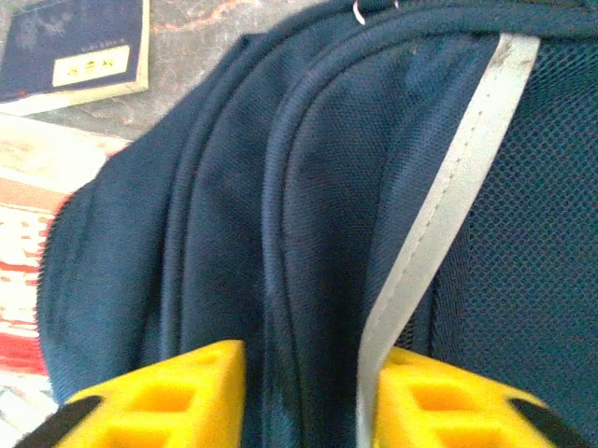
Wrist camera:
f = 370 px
Question: Distance from the end of the fingers to the grey strip near (439, 233), please. (in mm) Digits only.
Answer: 47

